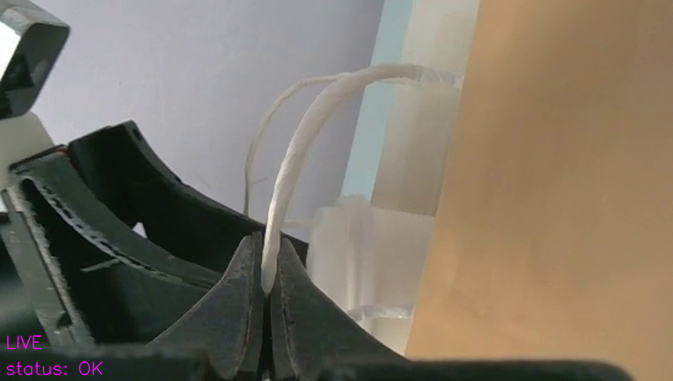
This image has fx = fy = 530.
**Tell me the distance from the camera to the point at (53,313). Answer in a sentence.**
From the lens, the point at (53,313) is about 16.0 cm away.

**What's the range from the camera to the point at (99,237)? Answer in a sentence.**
Measured from the camera, the point at (99,237) is 15.9 cm away.

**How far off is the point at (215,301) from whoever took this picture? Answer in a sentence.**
The point at (215,301) lies at roughly 9.7 cm from the camera.

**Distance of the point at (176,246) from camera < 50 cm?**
Yep

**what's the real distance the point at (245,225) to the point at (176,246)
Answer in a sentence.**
The segment joining the point at (245,225) and the point at (176,246) has a length of 3.6 cm.

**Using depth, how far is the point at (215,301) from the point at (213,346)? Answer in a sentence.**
Taking depth into account, the point at (215,301) and the point at (213,346) are 2.1 cm apart.

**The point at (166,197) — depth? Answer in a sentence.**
The point at (166,197) lies at roughly 24.9 cm from the camera.

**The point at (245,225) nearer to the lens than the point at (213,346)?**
Nope

